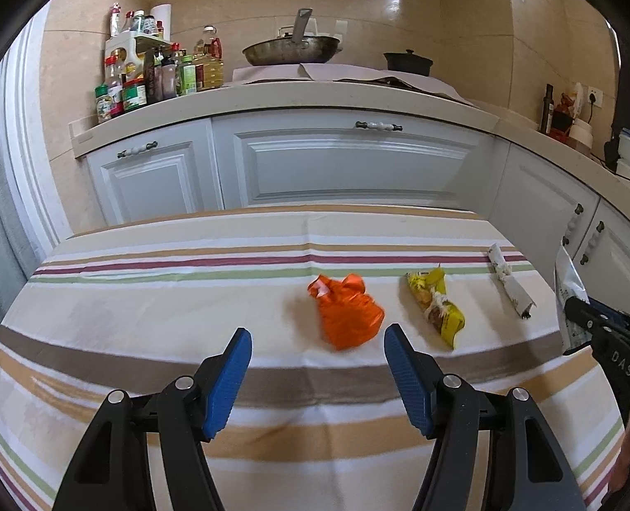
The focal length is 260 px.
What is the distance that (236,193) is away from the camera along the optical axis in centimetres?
62.2

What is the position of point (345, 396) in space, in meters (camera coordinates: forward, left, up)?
(0.139, -0.019, -0.088)

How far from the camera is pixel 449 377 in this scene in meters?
0.072

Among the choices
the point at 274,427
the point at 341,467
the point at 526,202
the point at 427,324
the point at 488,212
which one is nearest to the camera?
the point at 341,467

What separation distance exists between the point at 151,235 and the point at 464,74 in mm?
1226

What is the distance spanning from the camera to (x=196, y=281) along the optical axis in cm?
22.2

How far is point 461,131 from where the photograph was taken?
1.872 feet

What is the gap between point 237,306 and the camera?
19.9 centimetres

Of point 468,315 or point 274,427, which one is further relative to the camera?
point 468,315

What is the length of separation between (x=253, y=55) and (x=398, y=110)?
485 mm

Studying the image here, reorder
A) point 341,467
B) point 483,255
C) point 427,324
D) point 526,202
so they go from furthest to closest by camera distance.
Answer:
point 526,202
point 483,255
point 427,324
point 341,467

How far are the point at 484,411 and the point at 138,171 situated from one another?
731 millimetres

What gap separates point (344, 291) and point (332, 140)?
19.68 inches

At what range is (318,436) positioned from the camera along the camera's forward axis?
118mm

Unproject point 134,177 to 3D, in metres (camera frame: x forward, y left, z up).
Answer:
(0.514, 0.469, 0.209)

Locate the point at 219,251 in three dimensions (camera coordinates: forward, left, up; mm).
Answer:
(260, 103, 5)

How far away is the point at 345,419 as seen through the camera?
0.127 meters

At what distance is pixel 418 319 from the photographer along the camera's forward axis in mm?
189

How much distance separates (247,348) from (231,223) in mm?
229

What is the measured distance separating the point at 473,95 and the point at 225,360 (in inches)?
45.99

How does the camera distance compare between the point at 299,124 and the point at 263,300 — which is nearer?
the point at 263,300

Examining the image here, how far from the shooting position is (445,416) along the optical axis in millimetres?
60

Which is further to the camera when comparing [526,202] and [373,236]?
[526,202]
